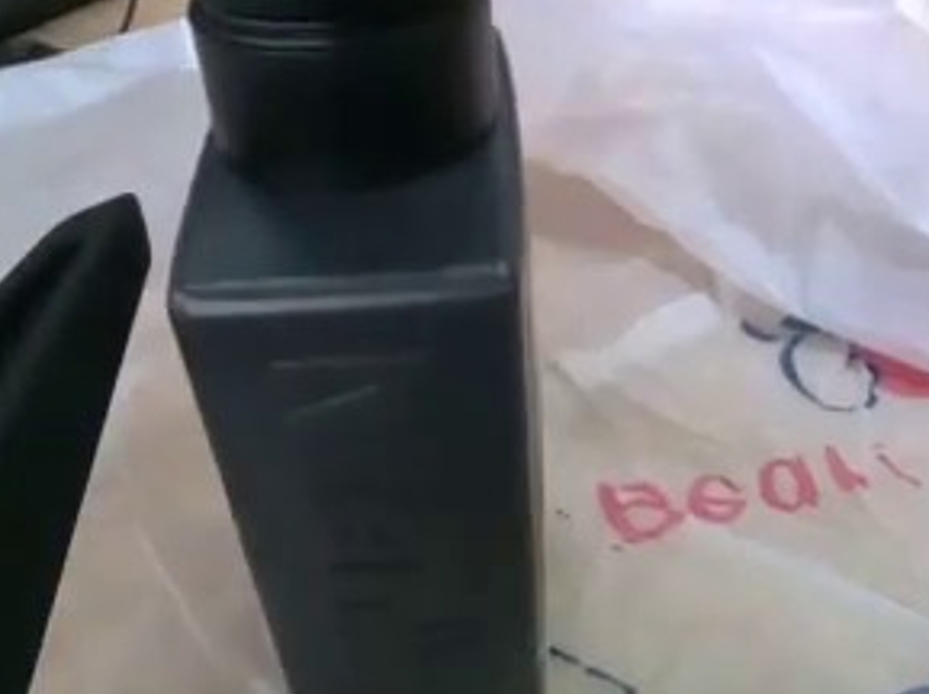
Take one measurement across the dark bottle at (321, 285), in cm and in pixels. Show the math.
True size ≈ 3.7 cm
Endpoints: (170, 294), (527, 275)
Apparent size = √((527 − 170)² + (294 − 275)²) = 358 px
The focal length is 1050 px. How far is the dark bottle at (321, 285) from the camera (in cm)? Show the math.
Depth = focal length × true size / apparent size = 1050 × 3.7 / 358 = 10.9 cm
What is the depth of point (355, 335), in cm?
10.8
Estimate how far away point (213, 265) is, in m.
0.110
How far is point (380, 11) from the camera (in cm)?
10.7
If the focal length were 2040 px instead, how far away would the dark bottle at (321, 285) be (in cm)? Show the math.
Depth = focal length × true size / apparent size = 2040 × 3.7 / 358 = 21.1 cm
